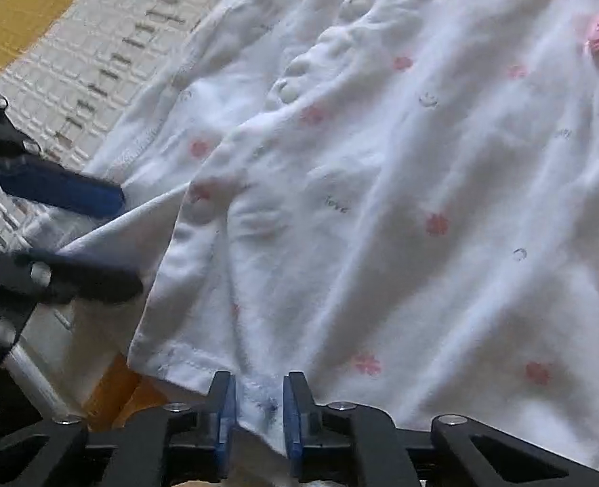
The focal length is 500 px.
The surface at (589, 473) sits 0.06 m from the camera.
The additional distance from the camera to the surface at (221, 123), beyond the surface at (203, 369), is 0.03 m.
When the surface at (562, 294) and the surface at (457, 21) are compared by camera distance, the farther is the surface at (457, 21).
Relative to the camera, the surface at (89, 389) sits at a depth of 0.21 m.
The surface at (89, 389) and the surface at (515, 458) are 0.19 m apart.
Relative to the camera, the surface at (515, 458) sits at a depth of 0.08 m.
